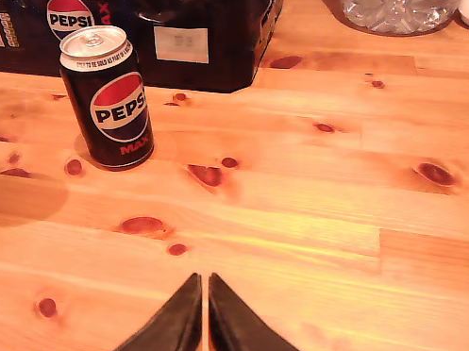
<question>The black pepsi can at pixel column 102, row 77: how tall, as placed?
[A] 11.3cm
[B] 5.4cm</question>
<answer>A</answer>
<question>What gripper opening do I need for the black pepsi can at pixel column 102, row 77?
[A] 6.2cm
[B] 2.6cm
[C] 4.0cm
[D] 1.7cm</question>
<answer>A</answer>
